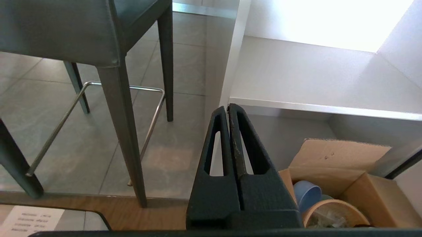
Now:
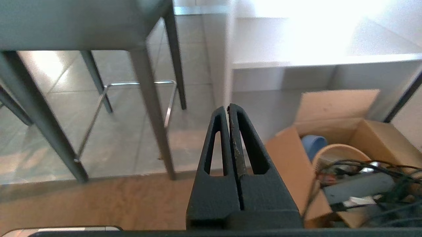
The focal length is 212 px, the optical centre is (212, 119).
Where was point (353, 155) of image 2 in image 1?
[349, 212]
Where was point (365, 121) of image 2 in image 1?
[367, 175]
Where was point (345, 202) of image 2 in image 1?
out of view
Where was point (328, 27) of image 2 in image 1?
[343, 64]
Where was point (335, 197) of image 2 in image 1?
out of view
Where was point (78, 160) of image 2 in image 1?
[32, 172]
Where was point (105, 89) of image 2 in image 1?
[83, 87]
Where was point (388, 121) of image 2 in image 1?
[392, 178]
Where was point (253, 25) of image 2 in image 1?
[259, 48]
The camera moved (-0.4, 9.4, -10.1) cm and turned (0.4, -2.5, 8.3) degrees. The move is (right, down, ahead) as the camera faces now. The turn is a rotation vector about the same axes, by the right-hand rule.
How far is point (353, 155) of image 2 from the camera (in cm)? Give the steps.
In image 1: (349, 212)
Lens distortion: small
Corrected for the turn = (349, 212) rotated by (-0.4, 2.5, -8.3) degrees = (376, 195)
Shift in y = 195 - 155 = 40 px
Pixels from centre = 195 - 119 = 76 px
Depth = (focal length × move down - pixels from centre × move ahead) / shift = (212 × 9.4 - 76 × (-10.1)) / 40 = (1992.8 - (-767.6)) / 40 = 2760.4 / 40 = 69.0 cm
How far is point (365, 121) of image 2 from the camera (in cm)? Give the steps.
In image 1: (367, 175)
Lens distortion: small
Corrected for the turn = (367, 175) rotated by (-0.4, 2.5, -8.3) degrees = (389, 154)
Shift in y = 154 - 121 = 33 px
Pixels from centre = 154 - 119 = 35 px
Depth = (focal length × move down - pixels from centre × move ahead) / shift = (212 × 9.4 - 35 × (-10.1)) / 33 = (1992.8 - (-353.5)) / 33 = 2346.3 / 33 = 71.1 cm
